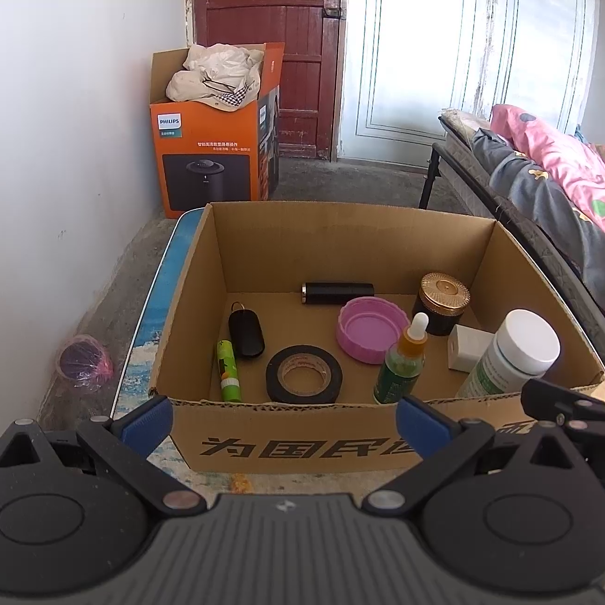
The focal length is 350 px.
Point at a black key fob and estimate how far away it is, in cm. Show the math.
Pixel: (245, 333)
Edge pixels: (229, 335), (261, 327)
Size in pixels = √((261 − 229)² + (335 − 327)²) = 33 px
True size ≈ 3.2 cm
Depth = focal length × true size ÷ size in pixels = 350 × 3.2 ÷ 33 = 33.9 cm
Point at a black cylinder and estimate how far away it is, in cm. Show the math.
Pixel: (338, 293)
Edge pixels: (301, 293), (374, 294)
Size in pixels = √((374 − 301)² + (294 − 293)²) = 73 px
True size ≈ 8.2 cm
Depth = focal length × true size ÷ size in pixels = 350 × 8.2 ÷ 73 = 39.3 cm
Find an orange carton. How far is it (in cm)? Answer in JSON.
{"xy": [212, 149], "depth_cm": 119.6}
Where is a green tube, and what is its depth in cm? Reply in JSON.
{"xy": [228, 371], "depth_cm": 30.1}
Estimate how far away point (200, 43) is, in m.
1.471
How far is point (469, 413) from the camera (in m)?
0.181
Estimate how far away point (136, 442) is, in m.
0.104
